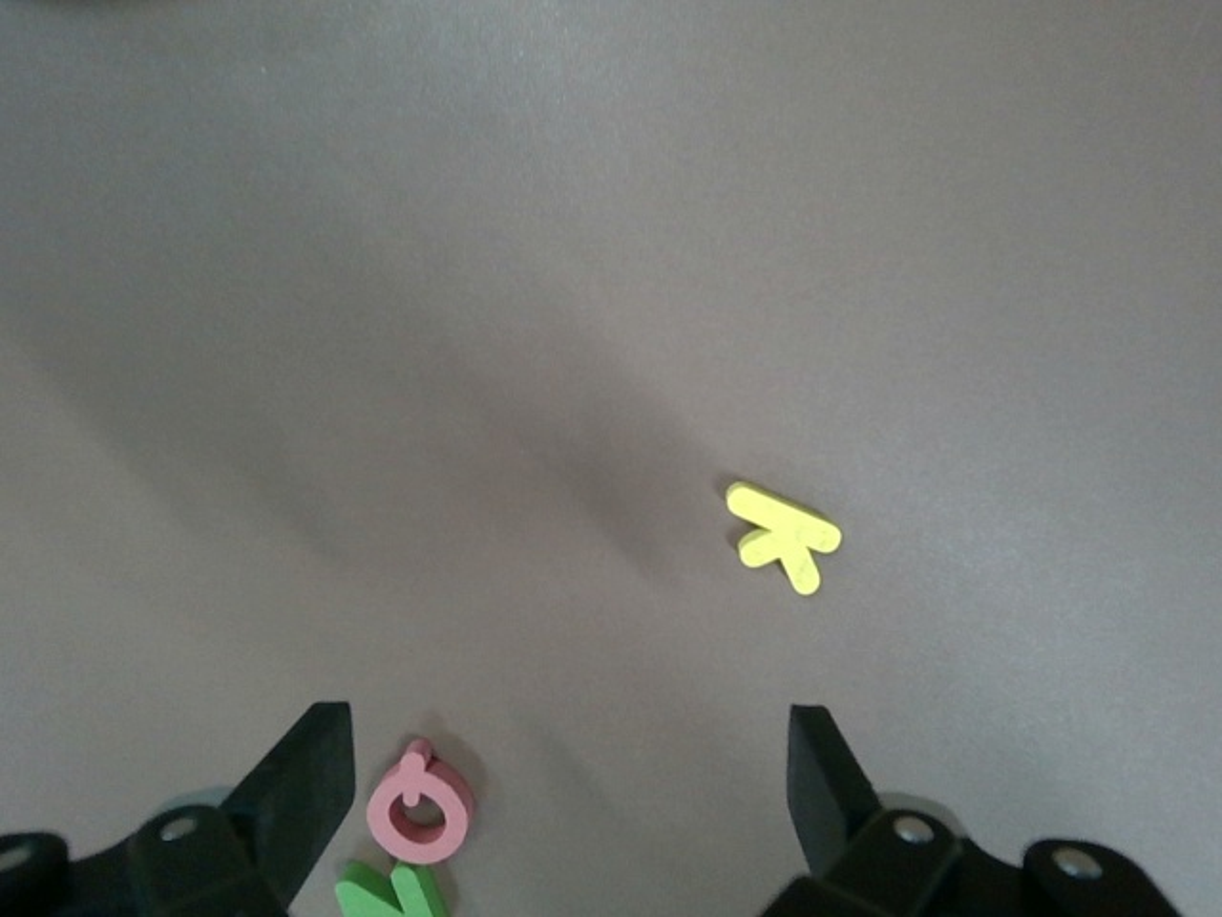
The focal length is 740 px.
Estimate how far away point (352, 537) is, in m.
0.226
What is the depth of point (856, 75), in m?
0.192
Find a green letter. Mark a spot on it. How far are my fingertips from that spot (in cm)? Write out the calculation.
Where the fingertips would meet: at (570, 746), depth: about 16.4 cm
Green letter: at (392, 891), depth: about 24.3 cm
Ahead = object depth - fingertip depth = 24.3 - 16.4 = 7.9 cm
Right of the fingertips: about -6.4 cm
Down from the fingertips: about 7.8 cm
Distance = sqrt(ahead^2 + right^2 + down^2) = sqrt(7.9^2 + (-6.4)^2 + 7.8^2) = 12.8 cm
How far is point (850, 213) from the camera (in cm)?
19.8
